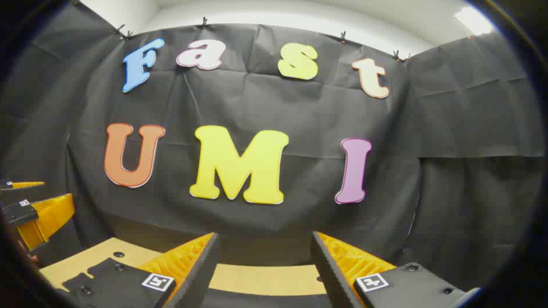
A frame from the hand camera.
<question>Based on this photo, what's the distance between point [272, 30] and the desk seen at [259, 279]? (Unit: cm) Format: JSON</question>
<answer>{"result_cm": 136.3}</answer>
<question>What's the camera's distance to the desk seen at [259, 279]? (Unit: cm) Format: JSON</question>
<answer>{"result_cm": 56.8}</answer>
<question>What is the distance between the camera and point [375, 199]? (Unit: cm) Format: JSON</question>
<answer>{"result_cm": 76.7}</answer>
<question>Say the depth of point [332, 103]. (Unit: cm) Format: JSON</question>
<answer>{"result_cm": 80.5}</answer>
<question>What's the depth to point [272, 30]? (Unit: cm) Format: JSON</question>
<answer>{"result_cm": 81.8}</answer>
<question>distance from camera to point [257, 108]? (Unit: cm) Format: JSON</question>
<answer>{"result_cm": 74.5}</answer>
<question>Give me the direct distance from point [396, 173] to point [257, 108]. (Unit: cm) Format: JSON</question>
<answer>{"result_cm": 76.1}</answer>
